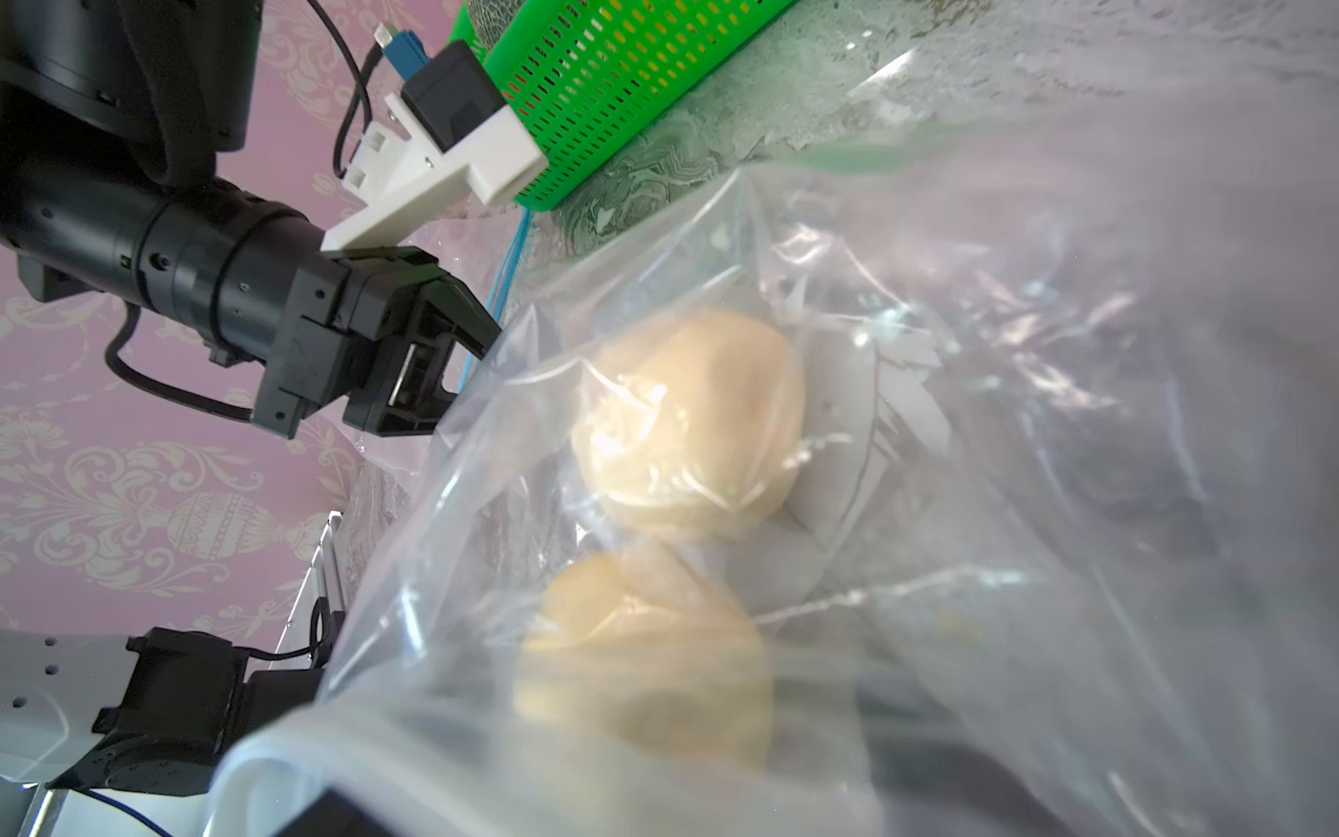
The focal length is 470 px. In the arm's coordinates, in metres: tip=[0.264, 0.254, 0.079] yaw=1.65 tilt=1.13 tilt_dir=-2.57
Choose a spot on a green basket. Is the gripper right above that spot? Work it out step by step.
Green basket: pixel (588, 65)
Going straight down, the gripper lands at: (837, 674)
Error right in the picture ≈ -0.068 m
Error up in the picture ≈ 0.279 m
Picture right, in the arm's axes = (cos(yaw), sin(yaw)) = (cos(1.65), sin(1.65)) = (-0.079, 0.997)
Picture up, in the arm's axes = (-sin(yaw), cos(yaw)) = (-0.997, -0.079)
Move = error right * picture right + error up * picture up = -0.068 * (-0.079, 0.997) + 0.279 * (-0.997, -0.079) = (-0.273, -0.090) m
Target = tip + move = (0.264, 0.254) + (-0.273, -0.090) = (-0.009, 0.164) m
Length of the move = sqrt((-0.273)^2 + (-0.090)^2) = 0.287 m
Lined up (within 0.02 m)? 0.287 >= 0.02, so no
